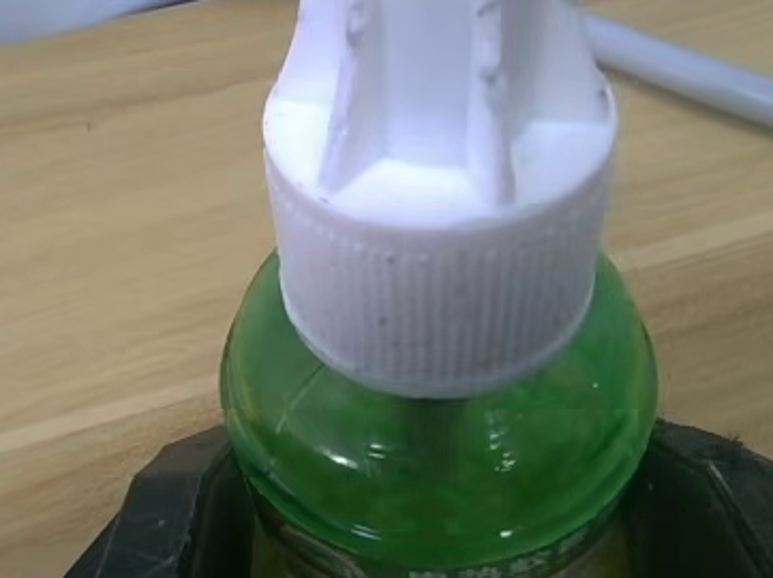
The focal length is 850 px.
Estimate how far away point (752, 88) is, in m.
0.14
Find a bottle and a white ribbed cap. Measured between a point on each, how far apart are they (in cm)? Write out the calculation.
Bottle: pixel (437, 364), depth ~ 6.4 cm
White ribbed cap: pixel (442, 116), depth ~ 5.7 cm
Gap across the image ~ 1.7 cm
Depth gap = 6.4 - 5.7 = 0.7 cm
Distance = sqrt(gap across the image**2 + depth gap**2) = sqrt(1.7**2 + 0.7**2) = 1.8 cm
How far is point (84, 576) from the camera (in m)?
0.07
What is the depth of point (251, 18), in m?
0.17
